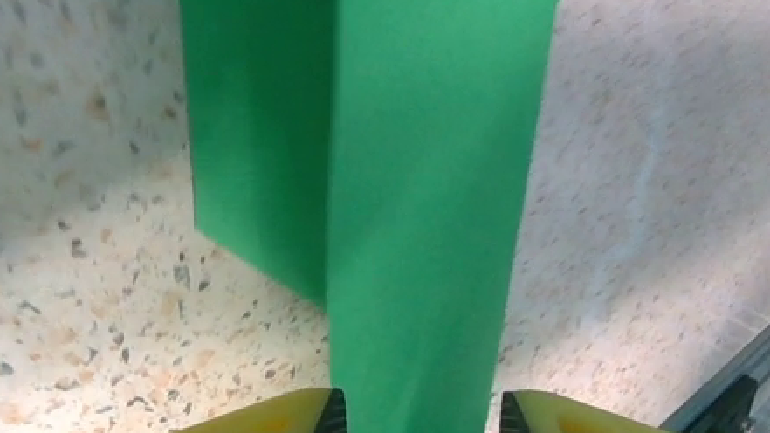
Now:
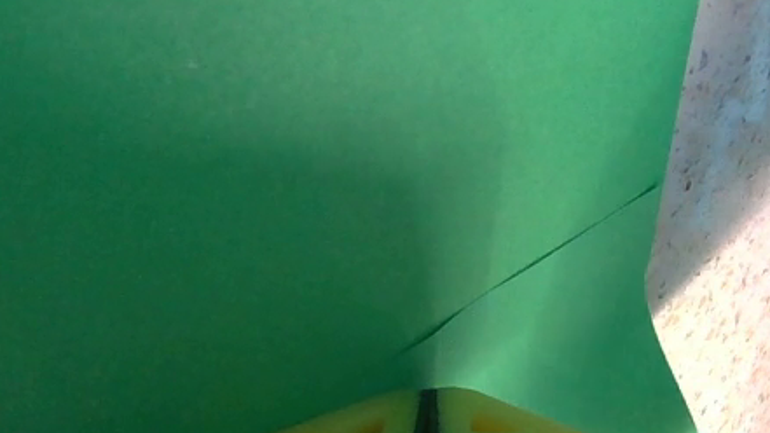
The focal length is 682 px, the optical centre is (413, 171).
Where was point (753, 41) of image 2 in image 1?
[579, 121]
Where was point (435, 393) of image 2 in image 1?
on the gripper
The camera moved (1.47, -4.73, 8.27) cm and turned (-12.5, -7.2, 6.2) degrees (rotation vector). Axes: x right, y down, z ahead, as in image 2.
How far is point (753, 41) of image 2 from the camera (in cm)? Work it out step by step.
Match in image 1: (579, 121)
Lens distortion: small
With the camera's turn undone = (579, 121) rotated by (12.5, 7.2, -6.2) degrees = (668, -63)
Shift in y = -63 - 41 = -104 px
Pixels from centre = -63 - 171 = -234 px
Depth = (focal length * move down - pixels from centre * move ahead) / shift = (682 * (-4.73) - (-234) * 8.27) / (-104) = (-3225.86 - (-1935.18)) / (-104) = -1290.68 / (-104) = 12.4 cm
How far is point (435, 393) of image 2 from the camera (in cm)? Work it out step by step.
Match in image 1: it moves with the camera, so can't triangulate
Depth by eye: about 8.5 cm
